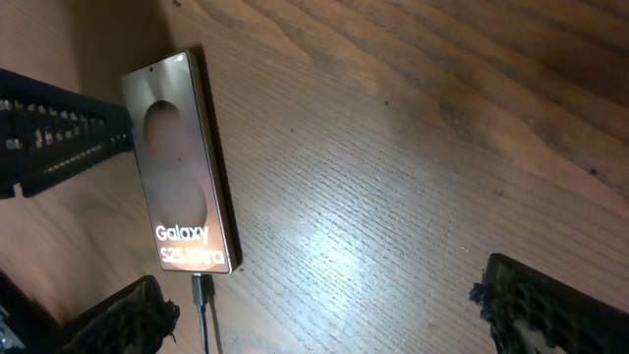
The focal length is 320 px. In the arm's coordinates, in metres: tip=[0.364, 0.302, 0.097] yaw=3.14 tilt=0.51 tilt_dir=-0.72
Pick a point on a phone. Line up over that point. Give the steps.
Phone: pixel (171, 133)
Spot straight below the gripper: (380, 218)
Offset right in the image: about -0.151 m
Offset up in the image: about 0.051 m
Image right, in the arm's axes = (cos(yaw), sin(yaw)) = (cos(3.14), sin(3.14)) = (-1.000, 0.002)
Image up, in the arm's axes = (-sin(yaw), cos(yaw)) = (-0.002, -1.000)
Move = offset right * image right + offset up * image up = -0.151 * (-1.000, 0.002) + 0.051 * (-0.002, -1.000) = (0.151, -0.051) m
Target = tip + move = (0.364, 0.302) + (0.151, -0.051) = (0.515, 0.251) m
Length of the move = sqrt(0.151^2 + (-0.051)^2) = 0.159 m
Lined up before moving (within 0.02 m)? 0.159 >= 0.02, so no
